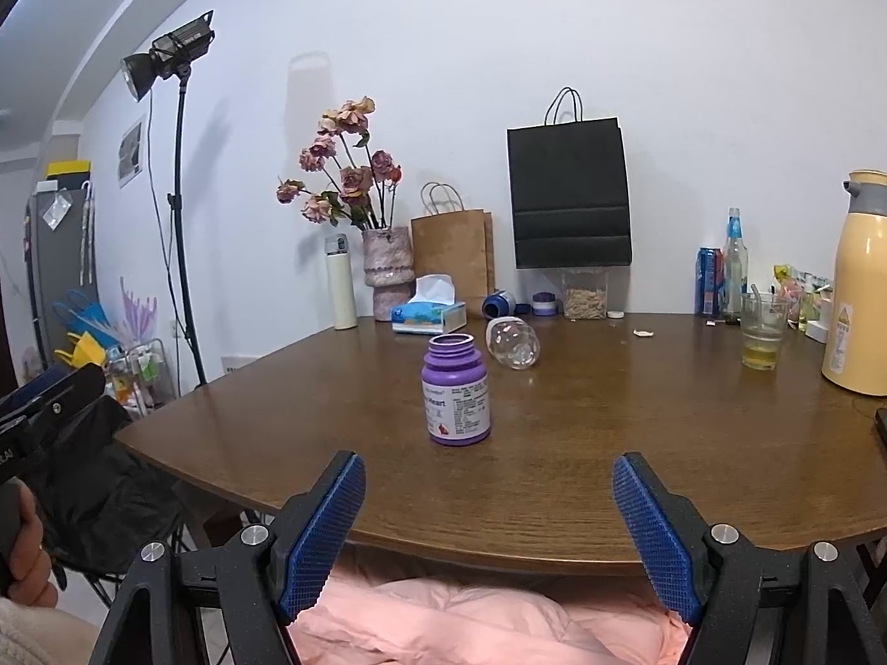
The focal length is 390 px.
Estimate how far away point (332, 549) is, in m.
0.081
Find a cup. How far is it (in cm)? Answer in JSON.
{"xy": [762, 320], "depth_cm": 48.1}
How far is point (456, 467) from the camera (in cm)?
33.6
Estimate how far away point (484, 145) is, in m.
0.900
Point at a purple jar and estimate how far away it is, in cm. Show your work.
Position in the image: (454, 377)
Endpoints: (423, 393), (487, 386)
Size in the image = √((487 - 423)² + (393 - 386)²) = 64 px
Physical size ≈ 6.1 cm
Depth = focal length × physical size / size in the image = 390 × 6.1 / 64 = 37.2 cm
